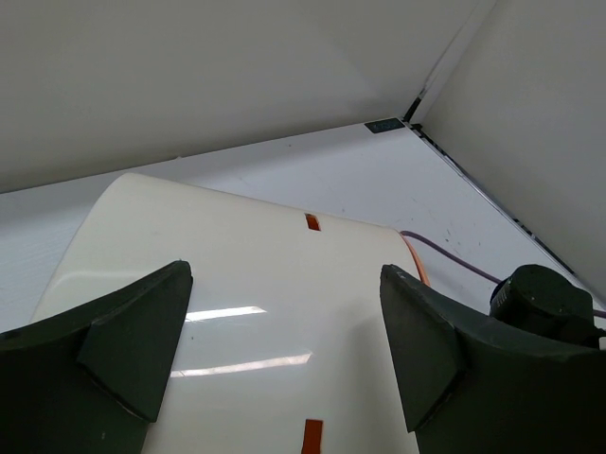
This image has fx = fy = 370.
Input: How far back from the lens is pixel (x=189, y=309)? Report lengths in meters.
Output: About 0.143 m.
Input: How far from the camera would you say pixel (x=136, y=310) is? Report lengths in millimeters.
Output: About 102 mm.
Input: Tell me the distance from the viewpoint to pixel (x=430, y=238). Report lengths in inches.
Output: About 23.7 in.
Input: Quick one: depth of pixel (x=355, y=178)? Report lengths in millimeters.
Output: About 638 mm.
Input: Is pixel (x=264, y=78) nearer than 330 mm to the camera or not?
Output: No.
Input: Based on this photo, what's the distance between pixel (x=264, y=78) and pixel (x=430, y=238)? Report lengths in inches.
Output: About 14.1 in.
